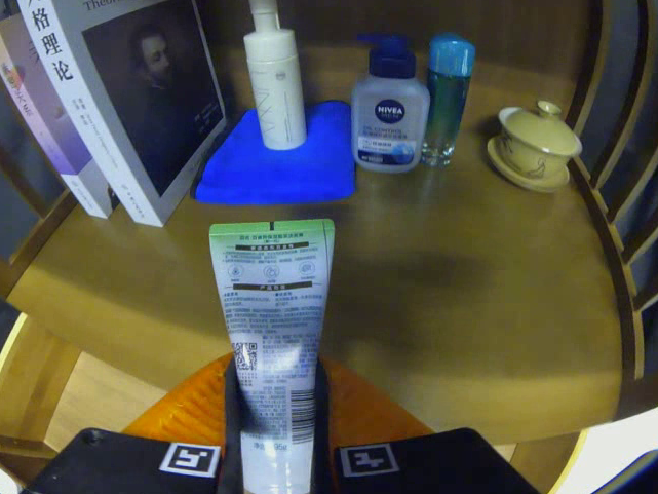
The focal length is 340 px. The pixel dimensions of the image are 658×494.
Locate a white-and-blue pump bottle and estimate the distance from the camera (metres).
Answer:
[389,110], 0.232 metres

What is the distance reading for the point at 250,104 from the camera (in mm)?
355

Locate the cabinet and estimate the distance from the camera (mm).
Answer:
(101, 397), 264 mm

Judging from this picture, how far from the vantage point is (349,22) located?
261mm

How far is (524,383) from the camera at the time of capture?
170 millimetres

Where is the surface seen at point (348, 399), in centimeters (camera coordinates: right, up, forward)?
(0.8, -5.8, 10.1)

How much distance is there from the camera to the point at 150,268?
0.780 ft

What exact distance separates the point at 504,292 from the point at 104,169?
316mm

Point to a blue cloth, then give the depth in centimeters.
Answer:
[280,166], 27.2 centimeters

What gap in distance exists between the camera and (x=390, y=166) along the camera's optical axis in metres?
0.28

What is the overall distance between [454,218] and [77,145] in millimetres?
319

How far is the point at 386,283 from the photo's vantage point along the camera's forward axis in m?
0.22

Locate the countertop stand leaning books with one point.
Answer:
[111, 79]

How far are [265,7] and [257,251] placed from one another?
0.23m

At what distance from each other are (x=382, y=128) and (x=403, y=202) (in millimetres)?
71

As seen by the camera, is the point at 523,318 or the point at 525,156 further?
the point at 525,156

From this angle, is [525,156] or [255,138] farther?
[255,138]

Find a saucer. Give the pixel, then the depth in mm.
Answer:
[526, 176], 258 mm

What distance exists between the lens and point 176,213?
0.27 meters

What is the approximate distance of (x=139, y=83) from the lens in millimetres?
189

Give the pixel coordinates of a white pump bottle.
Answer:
[273,69]

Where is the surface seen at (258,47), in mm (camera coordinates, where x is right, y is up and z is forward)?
(-50, 178, 215)

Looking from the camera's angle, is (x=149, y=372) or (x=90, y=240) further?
(x=90, y=240)
